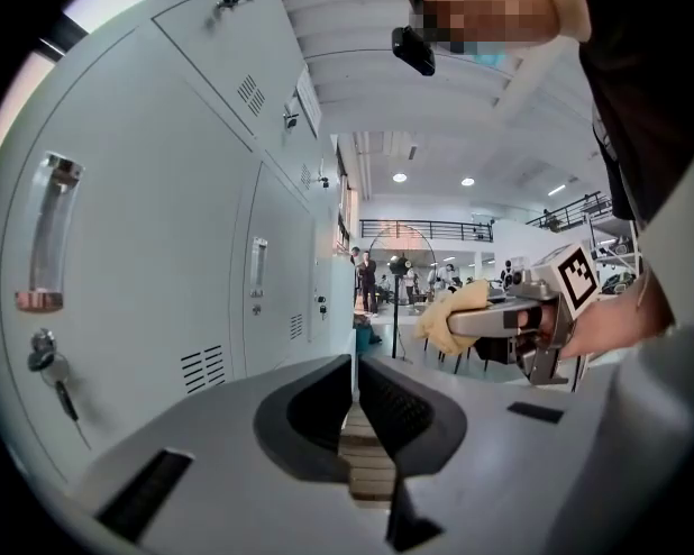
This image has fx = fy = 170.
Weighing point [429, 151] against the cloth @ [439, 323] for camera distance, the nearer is the cloth @ [439, 323].
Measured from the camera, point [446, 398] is 2.1 inches away.
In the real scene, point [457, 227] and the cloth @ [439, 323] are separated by 142.9 inches, point to point.
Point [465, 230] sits 115.1 inches from the camera.
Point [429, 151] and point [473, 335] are 121.6 inches apart.
